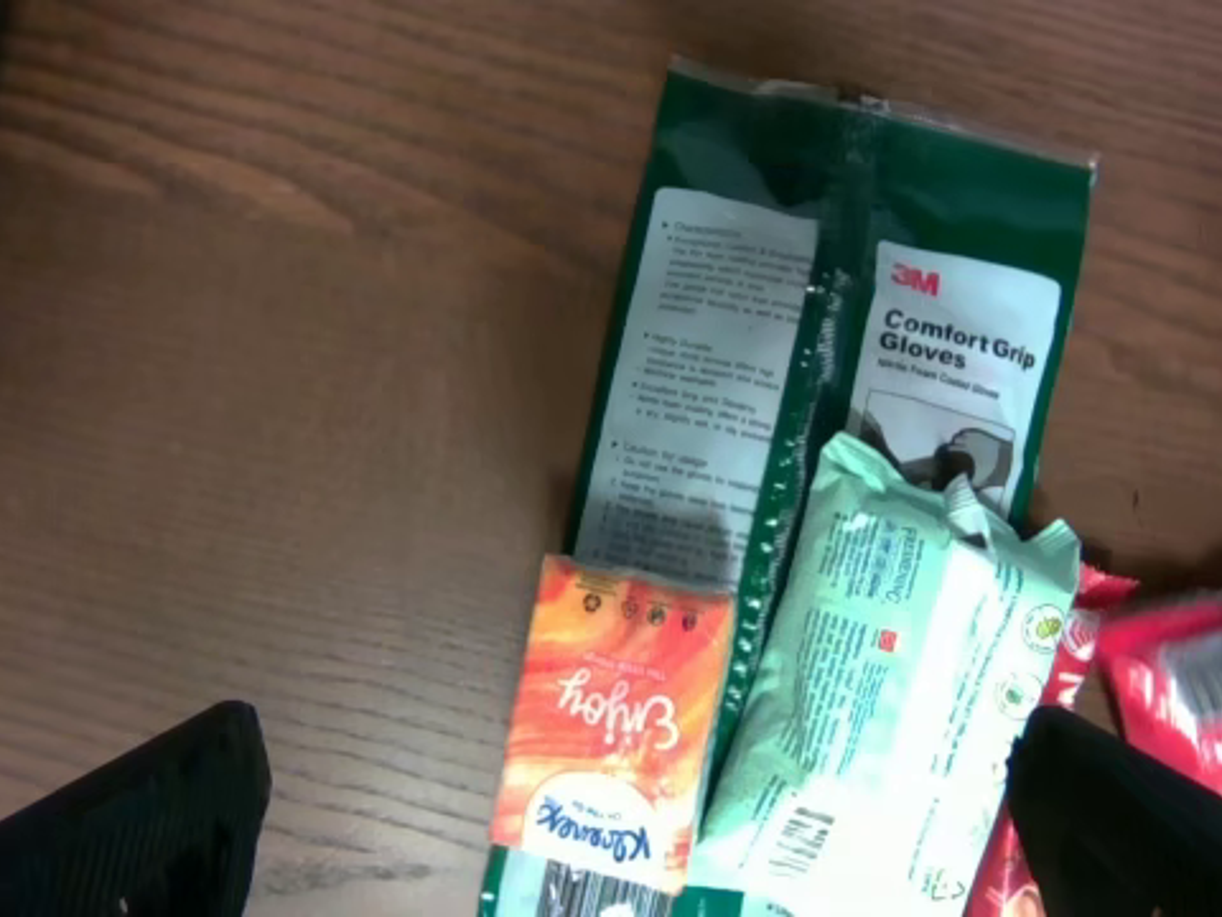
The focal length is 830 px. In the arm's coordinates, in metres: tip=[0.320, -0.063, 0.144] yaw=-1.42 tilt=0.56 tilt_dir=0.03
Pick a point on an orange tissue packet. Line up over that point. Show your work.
Orange tissue packet: at (617, 699)
Spot straight below the gripper: (594, 639)
Error right in the picture ≈ 0.006 m
Error up in the picture ≈ -0.014 m
Picture right, in the arm's axes = (cos(yaw), sin(yaw)) = (cos(-1.42), sin(-1.42)) = (0.150, -0.989)
Picture up, in the arm's axes = (-sin(yaw), cos(yaw)) = (0.989, 0.150)
Move = error right * picture right + error up * picture up = 0.006 * (0.150, -0.989) + (-0.014) * (0.989, 0.150) = (-0.013, -0.008) m
New position = tip + move = (0.320, -0.063) + (-0.013, -0.008) = (0.307, -0.071) m
Distance to move = sqrt((-0.013)^2 + (-0.008)^2) = 0.015 m
Lined up already (within 0.02 m)? 0.015 < 0.02, so yes
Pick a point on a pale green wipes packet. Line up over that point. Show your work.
Pale green wipes packet: at (927, 599)
Spot straight below the gripper: (594, 639)
Error right in the picture ≈ 0.085 m
Error up in the picture ≈ 0.010 m
Picture right, in the arm's axes = (cos(yaw), sin(yaw)) = (cos(-1.42), sin(-1.42)) = (0.150, -0.989)
Picture up, in the arm's axes = (-sin(yaw), cos(yaw)) = (0.989, 0.150)
Move = error right * picture right + error up * picture up = 0.085 * (0.150, -0.989) + 0.010 * (0.989, 0.150) = (0.023, -0.083) m
New position = tip + move = (0.320, -0.063) + (0.023, -0.083) = (0.343, -0.146) m
Distance to move = sqrt(0.023^2 + (-0.083)^2) = 0.086 m
Lined up already (within 0.02 m)? 0.086 >= 0.02, so no
